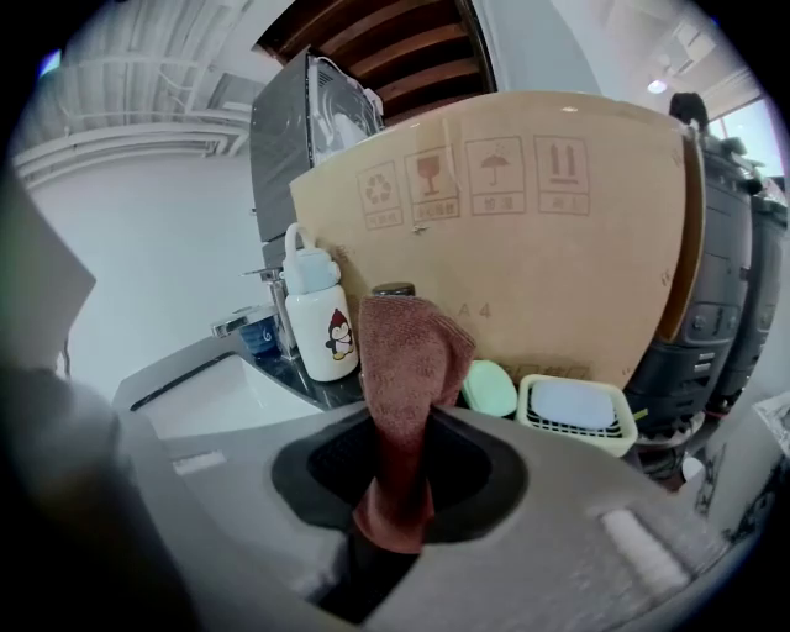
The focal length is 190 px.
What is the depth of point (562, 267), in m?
0.14
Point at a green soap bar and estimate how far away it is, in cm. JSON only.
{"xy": [490, 386], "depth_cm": 18.0}
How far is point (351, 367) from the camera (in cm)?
25.9
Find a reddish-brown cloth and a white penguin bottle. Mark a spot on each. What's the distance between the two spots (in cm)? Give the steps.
Reddish-brown cloth: pixel (405, 370), depth ~ 8.7 cm
White penguin bottle: pixel (316, 324), depth ~ 22.2 cm
Gap in the image plane ~ 10.7 cm
Depth gap = 22.2 - 8.7 = 13.5 cm
Straight-line distance = sqrt(gap in the image plane**2 + depth gap**2) = sqrt(10.7**2 + 13.5**2) = 17.2 cm
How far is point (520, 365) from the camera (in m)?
0.20
